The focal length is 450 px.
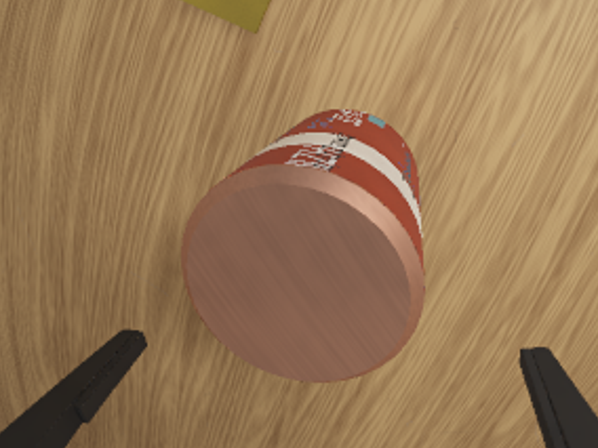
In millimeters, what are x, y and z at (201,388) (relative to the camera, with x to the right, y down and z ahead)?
(-75, 119, 314)

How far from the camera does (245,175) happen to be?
122 mm

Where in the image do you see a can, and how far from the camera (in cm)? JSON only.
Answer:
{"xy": [312, 251], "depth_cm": 12.2}

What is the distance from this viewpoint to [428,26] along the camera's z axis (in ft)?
0.619

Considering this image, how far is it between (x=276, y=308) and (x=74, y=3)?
0.220 m

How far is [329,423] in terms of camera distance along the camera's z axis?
0.985 feet

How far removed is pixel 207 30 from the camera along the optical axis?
21.6cm

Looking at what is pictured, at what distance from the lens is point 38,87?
0.257 meters

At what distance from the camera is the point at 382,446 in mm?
301

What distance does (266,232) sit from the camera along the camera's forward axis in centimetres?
12.3

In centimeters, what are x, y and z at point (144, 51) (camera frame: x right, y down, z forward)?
(-8.9, -8.8, 22.9)

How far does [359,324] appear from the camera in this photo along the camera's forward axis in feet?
0.421

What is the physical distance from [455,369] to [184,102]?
219mm
